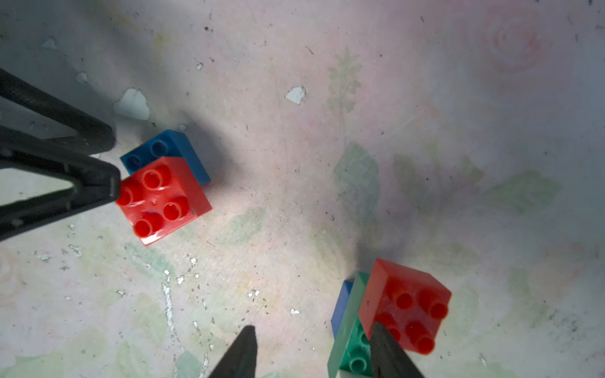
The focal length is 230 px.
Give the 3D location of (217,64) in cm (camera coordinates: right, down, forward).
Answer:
(-5.2, -7.2, 14.8)

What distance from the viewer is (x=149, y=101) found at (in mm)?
149

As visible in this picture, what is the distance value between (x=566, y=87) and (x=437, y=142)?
0.09 m

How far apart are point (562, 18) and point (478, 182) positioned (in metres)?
0.11

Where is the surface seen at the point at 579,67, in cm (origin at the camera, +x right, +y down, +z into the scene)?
(18.2, -7.4, 15.1)

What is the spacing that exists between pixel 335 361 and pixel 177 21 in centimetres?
21.2

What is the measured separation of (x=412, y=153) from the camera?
154 mm

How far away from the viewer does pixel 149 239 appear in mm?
119

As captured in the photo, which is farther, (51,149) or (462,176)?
(462,176)

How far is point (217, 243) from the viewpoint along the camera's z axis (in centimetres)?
15.8

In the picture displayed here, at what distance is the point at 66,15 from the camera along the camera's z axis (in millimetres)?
144

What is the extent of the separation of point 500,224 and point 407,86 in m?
0.11

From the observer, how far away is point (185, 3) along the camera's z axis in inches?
5.69

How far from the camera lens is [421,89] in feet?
0.49

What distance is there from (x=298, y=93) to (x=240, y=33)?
0.05 m

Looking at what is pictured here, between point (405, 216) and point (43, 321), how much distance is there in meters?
0.26

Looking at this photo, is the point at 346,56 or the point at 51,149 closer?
the point at 51,149

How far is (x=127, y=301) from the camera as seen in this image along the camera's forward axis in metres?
0.16

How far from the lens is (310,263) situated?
0.16 m

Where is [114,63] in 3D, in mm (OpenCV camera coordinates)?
(-114, -71, 147)
